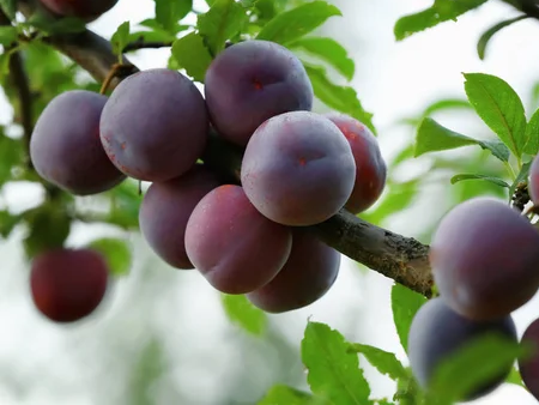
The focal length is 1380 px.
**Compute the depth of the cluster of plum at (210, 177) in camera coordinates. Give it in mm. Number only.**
656

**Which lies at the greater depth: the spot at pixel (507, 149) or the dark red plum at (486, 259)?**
spot at pixel (507, 149)

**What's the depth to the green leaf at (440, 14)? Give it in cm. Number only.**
55.2

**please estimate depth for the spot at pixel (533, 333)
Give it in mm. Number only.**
534

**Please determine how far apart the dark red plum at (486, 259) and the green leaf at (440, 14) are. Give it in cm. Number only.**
10.9

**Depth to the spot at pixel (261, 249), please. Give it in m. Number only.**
0.605

